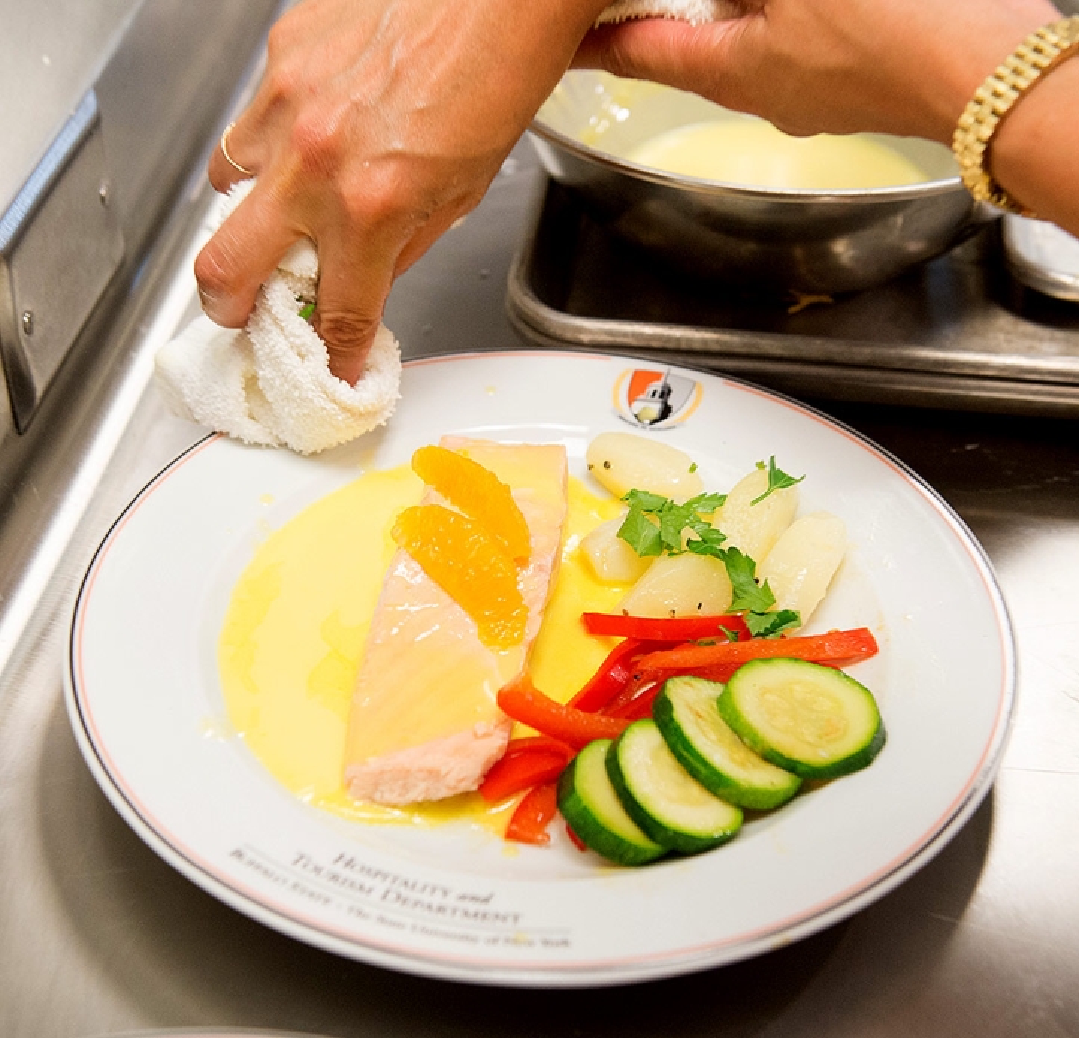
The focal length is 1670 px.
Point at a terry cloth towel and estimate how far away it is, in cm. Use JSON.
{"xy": [275, 368], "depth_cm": 60.5}
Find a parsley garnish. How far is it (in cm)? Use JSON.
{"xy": [706, 539], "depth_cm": 58.8}
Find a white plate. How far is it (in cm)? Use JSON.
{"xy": [471, 869], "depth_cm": 50.7}
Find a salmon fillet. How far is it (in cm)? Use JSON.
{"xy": [447, 652], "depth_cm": 56.3}
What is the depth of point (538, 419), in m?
0.665
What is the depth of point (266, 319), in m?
0.599
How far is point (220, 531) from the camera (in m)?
0.602
